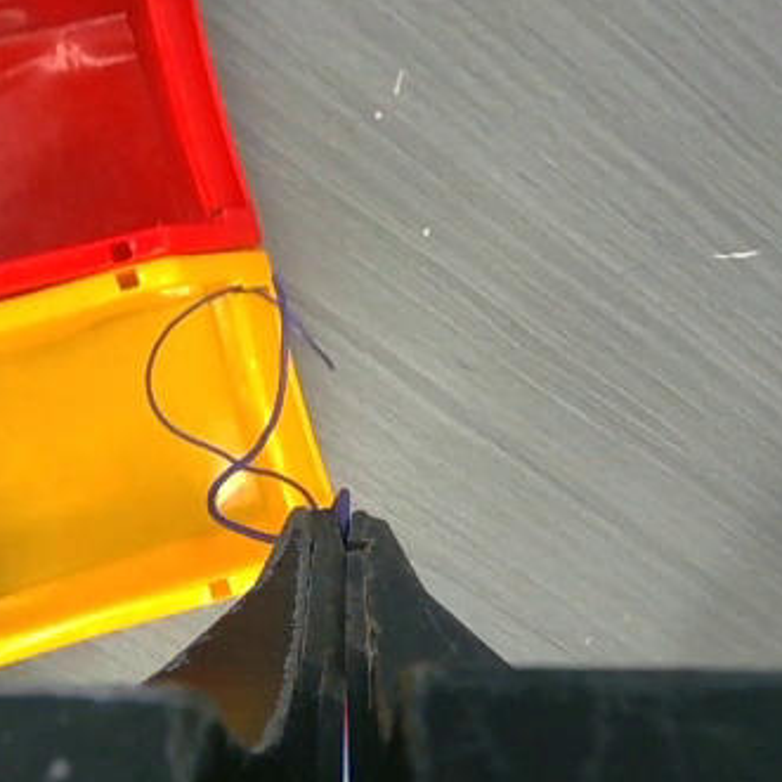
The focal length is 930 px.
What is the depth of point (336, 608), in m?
0.110
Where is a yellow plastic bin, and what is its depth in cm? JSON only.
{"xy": [5, 509], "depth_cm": 38.2}
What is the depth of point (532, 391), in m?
0.435
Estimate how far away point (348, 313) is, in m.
0.413
